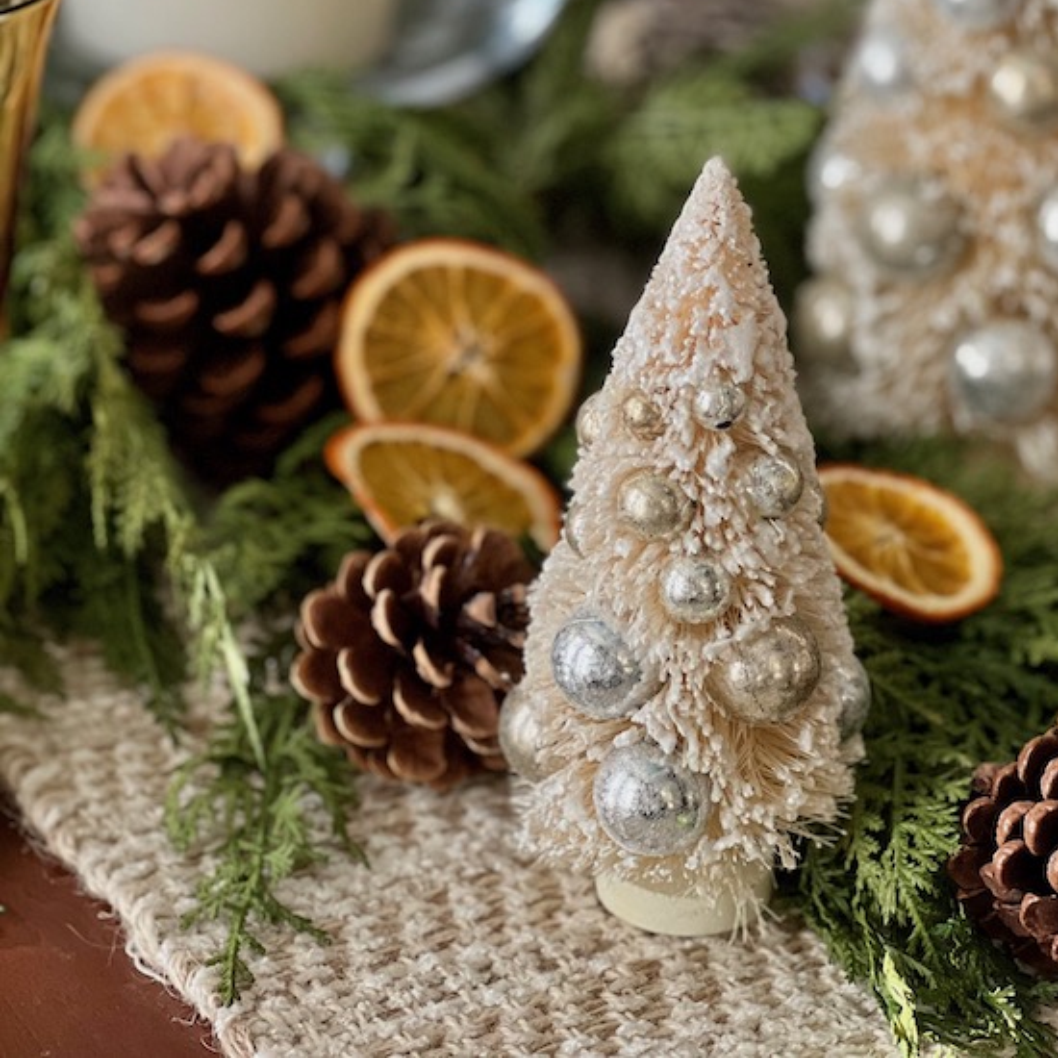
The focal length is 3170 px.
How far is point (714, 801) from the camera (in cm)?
55.4
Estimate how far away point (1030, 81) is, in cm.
66.4
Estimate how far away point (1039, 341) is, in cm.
67.9
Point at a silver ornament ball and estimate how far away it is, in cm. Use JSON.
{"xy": [649, 801], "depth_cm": 55.1}
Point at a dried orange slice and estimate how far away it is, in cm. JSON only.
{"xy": [460, 343], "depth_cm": 67.7}
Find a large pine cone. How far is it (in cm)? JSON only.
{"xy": [226, 291], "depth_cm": 67.3}
